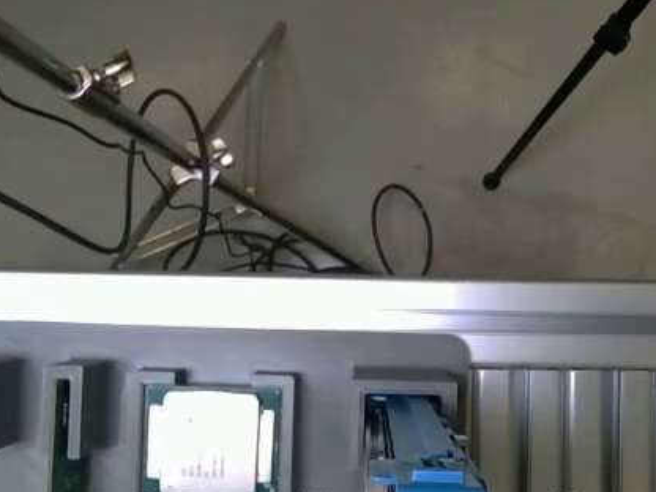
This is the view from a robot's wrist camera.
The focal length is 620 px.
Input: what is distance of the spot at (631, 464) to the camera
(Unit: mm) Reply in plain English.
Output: The distance from the camera to the spot at (631, 464) is 251 mm.
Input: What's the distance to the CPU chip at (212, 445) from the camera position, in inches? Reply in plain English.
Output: Looking through the camera, the CPU chip at (212, 445) is about 9.7 in away.
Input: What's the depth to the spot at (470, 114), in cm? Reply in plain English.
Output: Relative to the camera, the spot at (470, 114) sits at a depth of 112.2 cm.
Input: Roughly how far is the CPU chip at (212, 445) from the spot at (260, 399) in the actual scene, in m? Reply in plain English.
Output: The vector from the CPU chip at (212, 445) to the spot at (260, 399) has a length of 0.026 m.
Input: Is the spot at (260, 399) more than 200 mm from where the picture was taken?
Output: Yes
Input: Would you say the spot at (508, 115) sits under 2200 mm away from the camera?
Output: Yes
